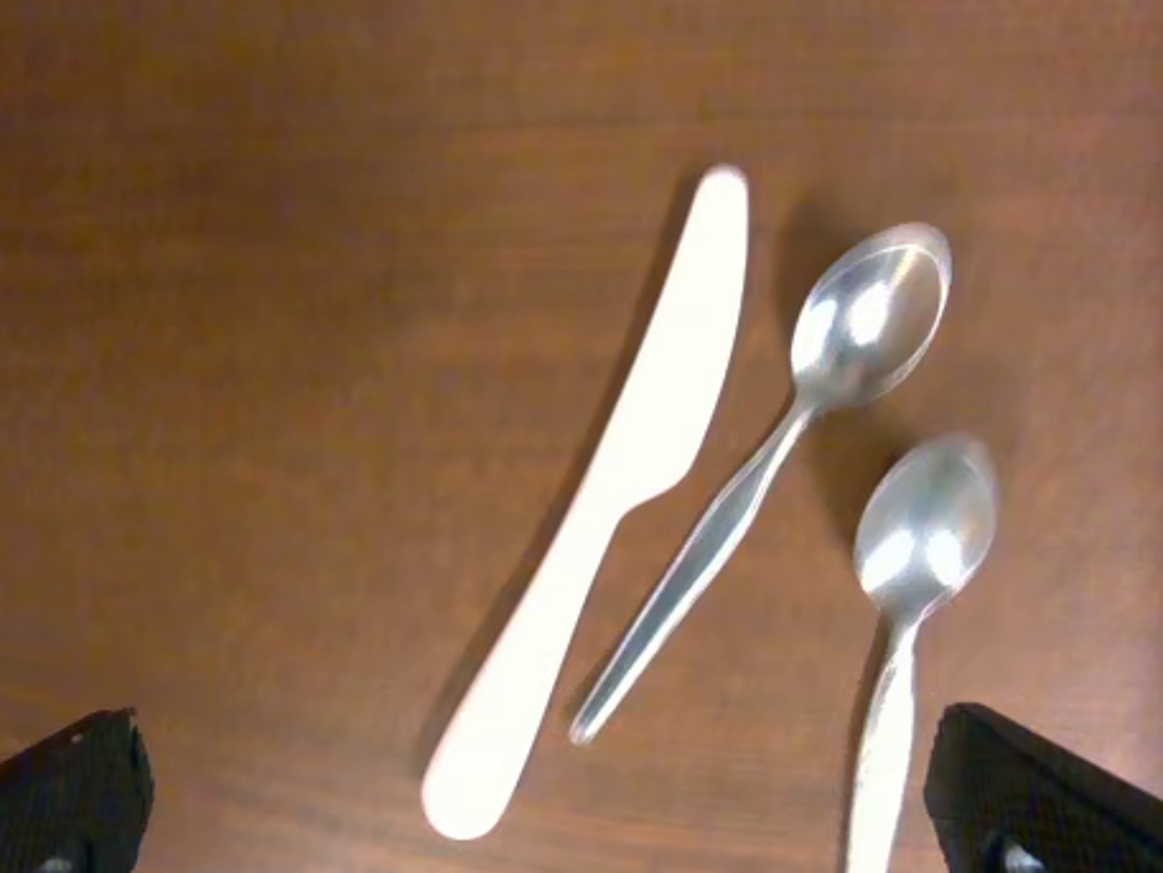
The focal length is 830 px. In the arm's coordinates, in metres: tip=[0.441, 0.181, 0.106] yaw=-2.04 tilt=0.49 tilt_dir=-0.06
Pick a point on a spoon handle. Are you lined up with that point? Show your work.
Spoon handle: pixel (721, 530)
Spot straight below the gripper: (634, 591)
Gap right in the image ≈ 0.022 m
Gap up in the image ≈ 0.017 m
Image right, in the arm's axes = (cos(yaw), sin(yaw)) = (cos(-2.04), sin(-2.04)) = (-0.452, -0.892)
Image up, in the arm's axes = (-sin(yaw), cos(yaw)) = (0.892, -0.452)
Move = gap right * image right + gap up * image up = 0.022 * (-0.452, -0.892) + 0.017 * (0.892, -0.452) = (0.005, -0.027) m
New position = tip + move = (0.441, 0.181) + (0.005, -0.027) = (0.446, 0.154) m
Distance to move = sqrt(0.005^2 + (-0.027)^2) = 0.027 m
Lined up (within 0.02 m)? 0.027 >= 0.02, so no
